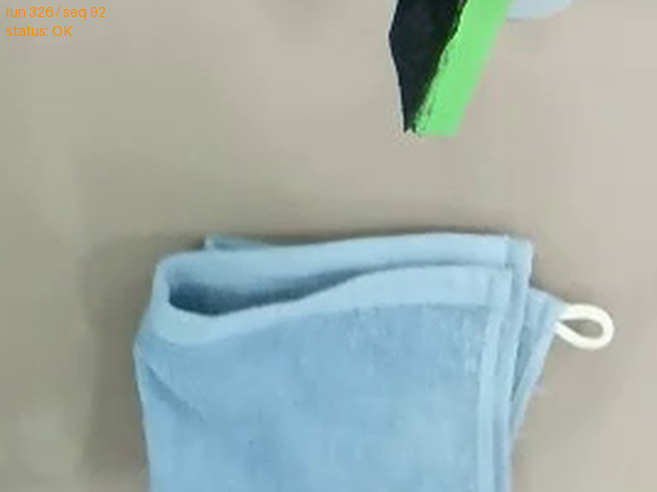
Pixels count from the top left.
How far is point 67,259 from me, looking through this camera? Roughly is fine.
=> 368 mm or so.
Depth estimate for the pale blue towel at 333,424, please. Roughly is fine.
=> Estimated at 372 mm.
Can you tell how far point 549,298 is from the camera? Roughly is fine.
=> The camera is 408 mm from point 549,298.
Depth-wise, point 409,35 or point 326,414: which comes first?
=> Point 409,35 is closest.
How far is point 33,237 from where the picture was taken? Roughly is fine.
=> Depth: 361 mm.
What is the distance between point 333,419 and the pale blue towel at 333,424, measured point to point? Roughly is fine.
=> roughly 2 mm
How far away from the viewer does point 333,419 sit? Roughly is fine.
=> 371 mm or so.
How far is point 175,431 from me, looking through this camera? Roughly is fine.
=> It's 360 mm away.
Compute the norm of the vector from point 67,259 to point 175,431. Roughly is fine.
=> Close to 87 mm.
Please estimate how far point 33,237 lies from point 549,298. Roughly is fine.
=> Estimated: 234 mm.
